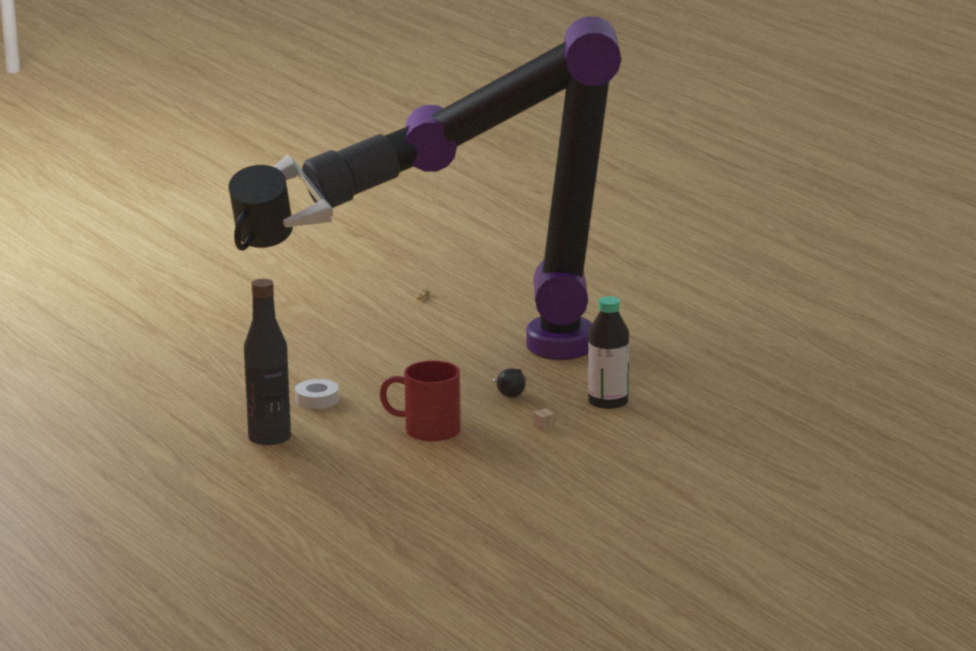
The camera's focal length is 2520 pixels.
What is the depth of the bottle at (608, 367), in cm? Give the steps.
Actual size ≈ 16.3 cm
Edges: (608, 296), (608, 408)
Apparent size = 408 − 296 = 112 px
Depth = focal length × actual size / apparent size = 2520 × 16.3 / 112 = 366.8 cm
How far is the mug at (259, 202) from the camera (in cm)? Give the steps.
Actual size ≈ 12.1 cm
Edges: (255, 164), (265, 247)
Apparent size = √((265 − 255)² + (247 − 164)²) = 84 px
Depth = focal length × actual size / apparent size = 2520 × 12.1 / 84 = 363.0 cm
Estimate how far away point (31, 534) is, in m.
3.254
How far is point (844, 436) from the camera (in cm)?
350.1
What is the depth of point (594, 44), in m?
3.567
